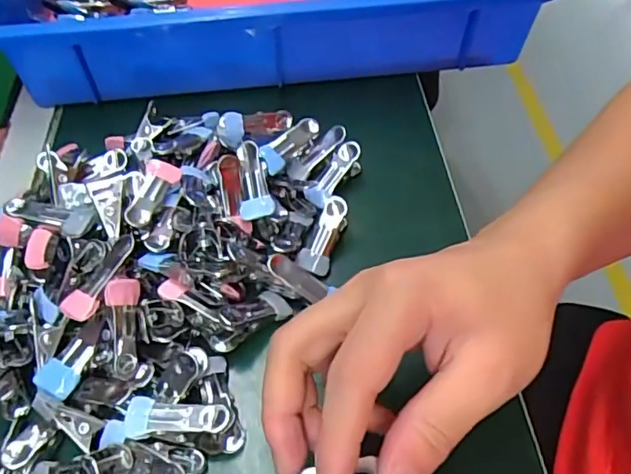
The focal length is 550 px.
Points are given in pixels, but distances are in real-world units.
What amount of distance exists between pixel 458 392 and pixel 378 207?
19.5 cm

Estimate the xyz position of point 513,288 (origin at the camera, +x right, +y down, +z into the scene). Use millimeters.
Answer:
(80, 21, 227)

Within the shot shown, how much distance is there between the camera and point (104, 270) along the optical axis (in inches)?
11.37

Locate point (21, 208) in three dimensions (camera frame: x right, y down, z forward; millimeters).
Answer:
(-173, -17, 313)

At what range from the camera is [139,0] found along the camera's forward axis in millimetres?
471

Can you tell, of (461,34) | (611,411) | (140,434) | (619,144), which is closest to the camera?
(140,434)

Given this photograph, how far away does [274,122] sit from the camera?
403 millimetres

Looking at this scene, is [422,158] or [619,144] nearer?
[619,144]

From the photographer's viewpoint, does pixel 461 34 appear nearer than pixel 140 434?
No

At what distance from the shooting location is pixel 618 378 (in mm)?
392

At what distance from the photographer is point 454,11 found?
403 mm

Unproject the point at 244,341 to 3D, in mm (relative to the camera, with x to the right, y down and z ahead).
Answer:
(-41, 60, 313)

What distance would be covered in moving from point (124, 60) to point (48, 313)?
210 mm

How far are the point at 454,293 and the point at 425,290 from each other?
12mm

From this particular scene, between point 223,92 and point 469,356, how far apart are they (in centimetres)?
32.0

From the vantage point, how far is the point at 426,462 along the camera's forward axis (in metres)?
0.201

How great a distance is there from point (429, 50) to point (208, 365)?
11.69 inches

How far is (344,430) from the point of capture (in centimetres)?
19.3

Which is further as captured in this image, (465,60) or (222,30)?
(465,60)

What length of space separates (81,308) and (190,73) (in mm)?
228

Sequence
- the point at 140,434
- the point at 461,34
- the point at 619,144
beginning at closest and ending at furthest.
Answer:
the point at 140,434 < the point at 619,144 < the point at 461,34

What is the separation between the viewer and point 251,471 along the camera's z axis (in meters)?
0.279

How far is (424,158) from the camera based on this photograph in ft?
1.352
